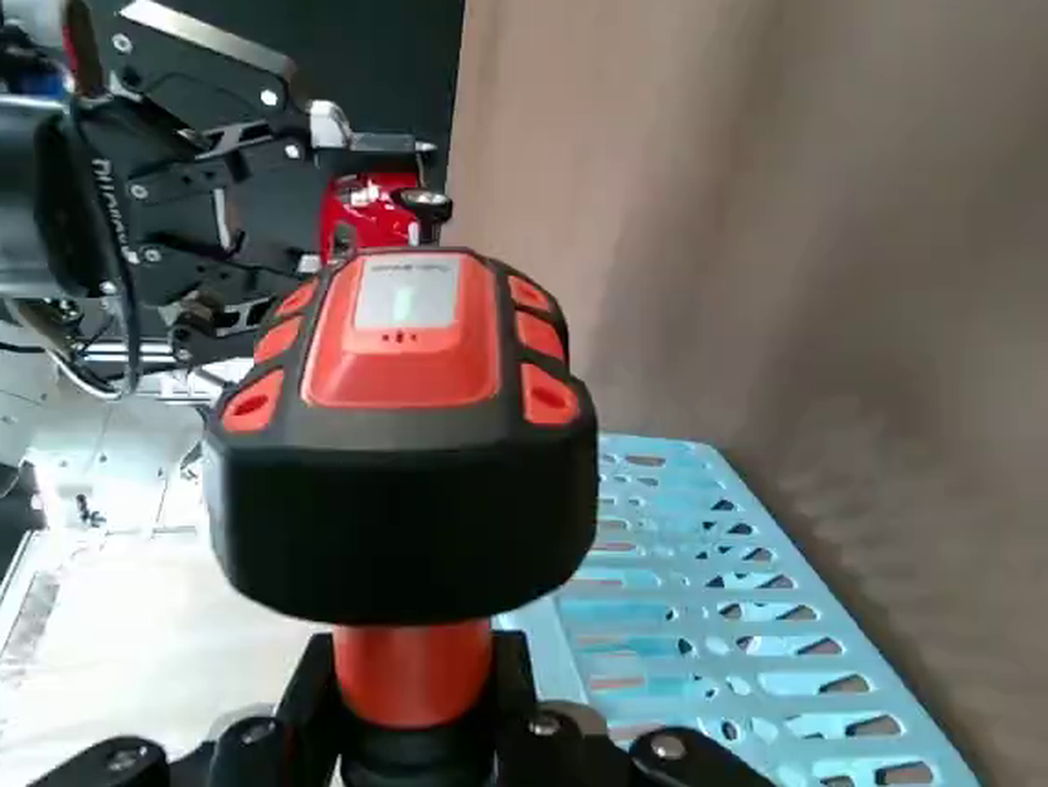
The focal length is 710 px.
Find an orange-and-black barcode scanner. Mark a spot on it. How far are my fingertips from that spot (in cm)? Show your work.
Where the fingertips would meet: at (423, 660), depth ≈ 15.6 cm
Orange-and-black barcode scanner: at (403, 429), depth ≈ 11.1 cm
Forward = object depth - fingertip depth = 11.1 - 15.6 = -4.5 cm
Right of the fingertips ≈ -0.1 cm
Down from the fingertips ≈ -5.2 cm
Straight-line distance = √(forward² + right² + down²) = √((-4.5)² + (-0.1)² + (-5.2)²) = 6.9 cm
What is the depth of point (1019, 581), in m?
0.252
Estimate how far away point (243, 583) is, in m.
0.112
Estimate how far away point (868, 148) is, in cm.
31.9
